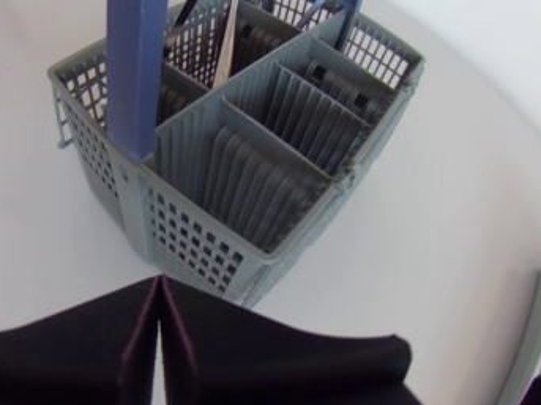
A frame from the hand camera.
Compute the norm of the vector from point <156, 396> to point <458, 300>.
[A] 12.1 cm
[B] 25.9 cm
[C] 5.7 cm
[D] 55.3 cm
B
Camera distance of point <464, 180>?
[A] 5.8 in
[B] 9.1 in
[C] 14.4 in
C
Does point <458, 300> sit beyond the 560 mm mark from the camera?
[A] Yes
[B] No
B
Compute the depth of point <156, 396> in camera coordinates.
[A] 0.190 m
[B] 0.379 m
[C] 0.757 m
A
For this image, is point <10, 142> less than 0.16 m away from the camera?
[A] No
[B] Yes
A
